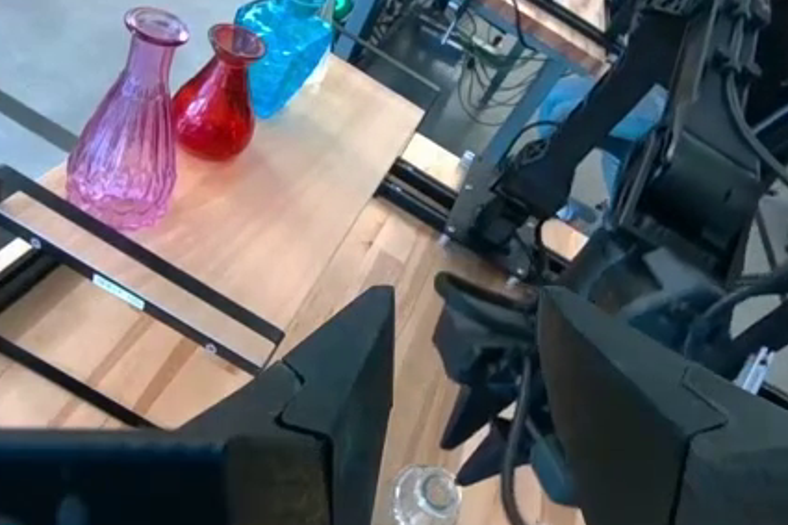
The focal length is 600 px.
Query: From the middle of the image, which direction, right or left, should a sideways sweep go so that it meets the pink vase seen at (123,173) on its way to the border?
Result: left
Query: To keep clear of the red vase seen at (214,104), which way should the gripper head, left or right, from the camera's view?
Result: right
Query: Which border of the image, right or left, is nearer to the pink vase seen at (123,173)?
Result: left
